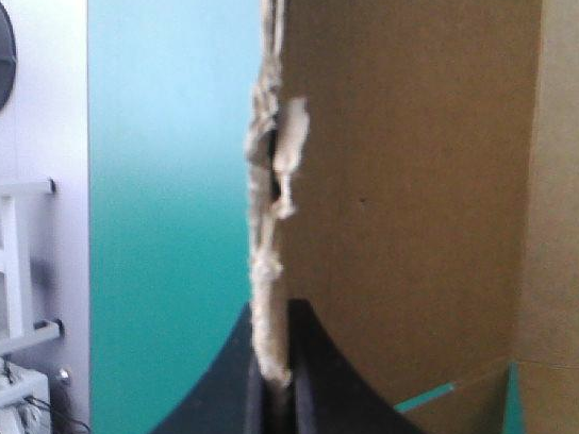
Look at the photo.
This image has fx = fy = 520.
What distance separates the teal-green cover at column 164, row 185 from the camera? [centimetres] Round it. It's roughly 50 cm from the lens.
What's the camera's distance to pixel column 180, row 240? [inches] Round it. It's about 20 in away.
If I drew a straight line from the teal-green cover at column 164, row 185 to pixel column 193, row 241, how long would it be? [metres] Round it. That's roughly 0.06 m.
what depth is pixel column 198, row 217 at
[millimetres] Pixel column 198, row 217 sits about 479 mm away.
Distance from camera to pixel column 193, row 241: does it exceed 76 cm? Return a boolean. False
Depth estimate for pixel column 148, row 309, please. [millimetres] Around 539 mm.
